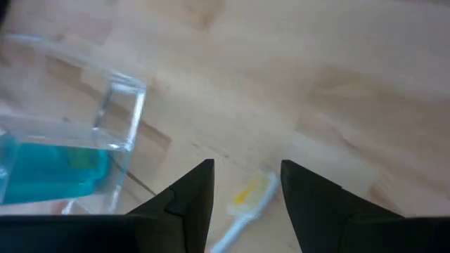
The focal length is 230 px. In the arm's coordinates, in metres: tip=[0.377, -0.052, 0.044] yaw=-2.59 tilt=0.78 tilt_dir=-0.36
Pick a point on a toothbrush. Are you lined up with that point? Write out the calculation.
Toothbrush: at (247, 200)
Going straight down, the gripper lands at: (273, 171)
Offset right in the picture ≈ -0.018 m
Offset up in the picture ≈ -0.017 m
Picture right, in the arm's axes = (cos(yaw), sin(yaw)) = (cos(-2.59), sin(-2.59)) = (-0.852, -0.524)
Picture up, in the arm's axes = (-sin(yaw), cos(yaw)) = (0.524, -0.852)
Move = offset right × picture right + offset up × picture up = -0.018 × (-0.852, -0.524) + (-0.017) × (0.524, -0.852) = (0.006, 0.024) m
Goal = tip + move = (0.377, -0.052) + (0.006, 0.024) = (0.383, -0.028) m
Distance to move = √(0.006² + 0.024²) = 0.025 m
Lined up (within 0.02 m)? 0.025 ≥ 0.02, so no
